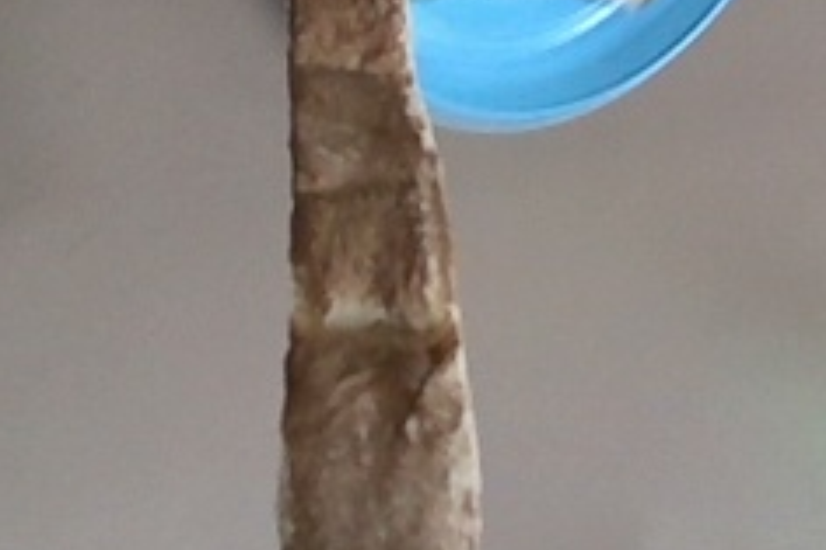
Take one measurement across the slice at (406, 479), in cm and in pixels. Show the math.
True size ≈ 1.9 cm
Edge pixels: (283, 477), (482, 481)
Size in the image = sqrt((482 - 283)^2 + (481 - 477)^2) = 199 px
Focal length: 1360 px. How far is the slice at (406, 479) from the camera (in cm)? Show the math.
Depth = focal length * true size / size in the image = 1360 * 1.9 / 199 = 13.0 cm
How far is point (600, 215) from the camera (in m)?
0.562
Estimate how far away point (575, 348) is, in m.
0.596
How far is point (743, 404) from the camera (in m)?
0.696
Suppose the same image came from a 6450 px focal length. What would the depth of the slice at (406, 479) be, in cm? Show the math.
Depth = focal length * true size / size in the image = 6450 * 1.9 / 199 = 61.6 cm
